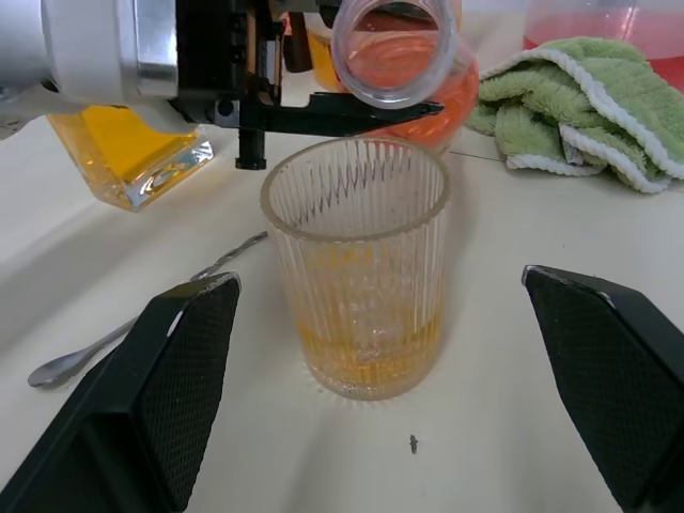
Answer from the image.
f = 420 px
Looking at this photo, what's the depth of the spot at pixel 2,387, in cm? 20.8
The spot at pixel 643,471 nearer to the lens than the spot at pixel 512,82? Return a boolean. True
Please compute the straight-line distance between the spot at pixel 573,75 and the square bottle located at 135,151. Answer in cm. 30.7
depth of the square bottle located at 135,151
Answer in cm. 30.4
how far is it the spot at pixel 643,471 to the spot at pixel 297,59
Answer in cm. 49.9
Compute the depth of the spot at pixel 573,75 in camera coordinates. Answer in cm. 27.0
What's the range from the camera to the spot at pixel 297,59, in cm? 48.1
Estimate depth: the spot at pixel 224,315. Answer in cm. 9.3
